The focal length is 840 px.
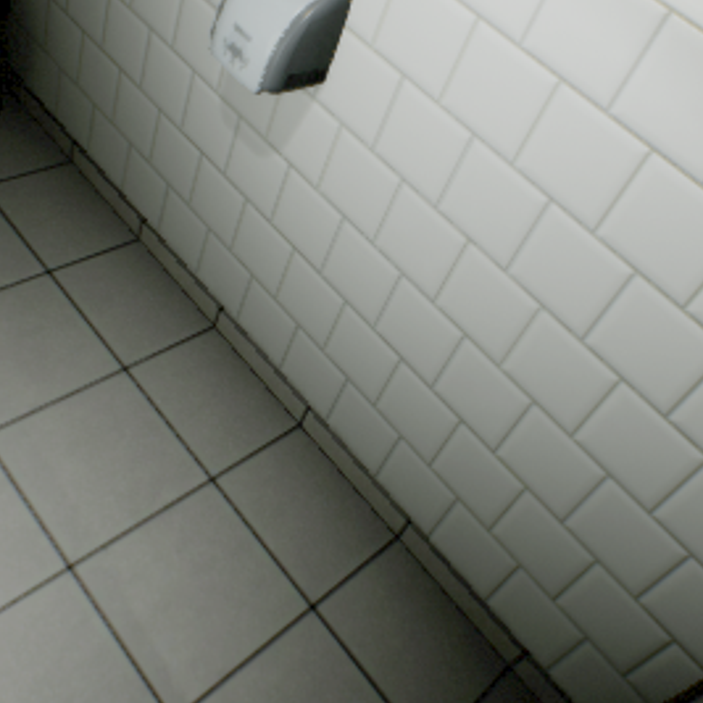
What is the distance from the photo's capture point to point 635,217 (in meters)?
1.79

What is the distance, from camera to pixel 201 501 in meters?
2.70

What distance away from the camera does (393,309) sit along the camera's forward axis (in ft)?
8.02

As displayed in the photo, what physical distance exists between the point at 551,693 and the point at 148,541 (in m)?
1.26

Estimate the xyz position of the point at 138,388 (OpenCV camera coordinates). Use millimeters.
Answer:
(-721, 109, 2878)

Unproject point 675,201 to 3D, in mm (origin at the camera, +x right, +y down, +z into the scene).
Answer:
(667, -316, 1712)

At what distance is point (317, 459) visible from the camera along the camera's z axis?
9.62 feet

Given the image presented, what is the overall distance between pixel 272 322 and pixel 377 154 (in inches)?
33.9

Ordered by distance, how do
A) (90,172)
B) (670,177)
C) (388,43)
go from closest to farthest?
(670,177), (388,43), (90,172)

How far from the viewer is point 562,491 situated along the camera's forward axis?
2.27m

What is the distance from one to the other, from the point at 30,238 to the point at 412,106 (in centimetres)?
172

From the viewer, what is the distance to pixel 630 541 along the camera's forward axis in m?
2.18

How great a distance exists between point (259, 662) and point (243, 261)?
4.07 ft

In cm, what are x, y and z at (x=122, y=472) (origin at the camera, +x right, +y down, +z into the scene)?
(-71, 36, 268)

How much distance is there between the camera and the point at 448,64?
1.96 meters

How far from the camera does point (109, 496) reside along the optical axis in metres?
2.62

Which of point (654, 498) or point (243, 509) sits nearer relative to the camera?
point (654, 498)

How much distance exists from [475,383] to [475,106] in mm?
766

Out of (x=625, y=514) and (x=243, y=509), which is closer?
(x=625, y=514)

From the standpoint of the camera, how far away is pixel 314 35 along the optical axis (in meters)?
2.07

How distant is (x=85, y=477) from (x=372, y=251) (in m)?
1.12

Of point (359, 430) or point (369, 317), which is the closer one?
point (369, 317)

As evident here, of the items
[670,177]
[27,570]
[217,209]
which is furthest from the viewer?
[217,209]
